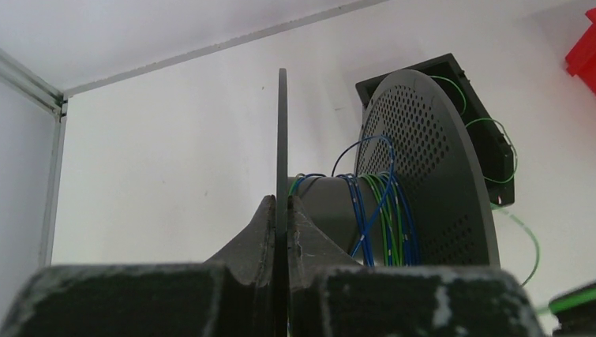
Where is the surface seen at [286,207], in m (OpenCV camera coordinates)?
(-0.004, 0.013, 0.117)

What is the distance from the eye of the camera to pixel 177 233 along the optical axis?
1.506 ft

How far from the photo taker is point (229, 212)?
18.07 inches

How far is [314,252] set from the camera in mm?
85

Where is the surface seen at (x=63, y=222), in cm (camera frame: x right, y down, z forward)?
(-35.1, 8.2, 49.3)

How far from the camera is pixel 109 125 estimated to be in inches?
21.77

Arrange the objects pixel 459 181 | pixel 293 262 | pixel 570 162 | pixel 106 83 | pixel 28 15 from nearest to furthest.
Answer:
1. pixel 293 262
2. pixel 459 181
3. pixel 570 162
4. pixel 28 15
5. pixel 106 83

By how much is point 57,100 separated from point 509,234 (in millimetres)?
756

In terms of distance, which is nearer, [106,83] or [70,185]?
[70,185]

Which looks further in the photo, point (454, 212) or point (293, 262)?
point (454, 212)

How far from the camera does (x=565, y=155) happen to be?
1.366 ft

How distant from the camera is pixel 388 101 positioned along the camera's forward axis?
189 mm

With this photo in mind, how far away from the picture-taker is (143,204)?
19.08 inches

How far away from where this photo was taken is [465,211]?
12.1cm

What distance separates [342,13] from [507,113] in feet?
0.98

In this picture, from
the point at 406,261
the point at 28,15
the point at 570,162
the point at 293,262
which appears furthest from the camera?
the point at 28,15

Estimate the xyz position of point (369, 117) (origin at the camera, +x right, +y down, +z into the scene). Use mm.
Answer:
(45, -32, 216)

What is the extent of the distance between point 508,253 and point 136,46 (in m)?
0.62

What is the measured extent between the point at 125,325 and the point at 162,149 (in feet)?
1.73

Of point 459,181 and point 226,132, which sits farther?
point 226,132

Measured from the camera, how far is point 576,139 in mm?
422

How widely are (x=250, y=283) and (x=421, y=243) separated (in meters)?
0.12

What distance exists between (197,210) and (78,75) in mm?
367
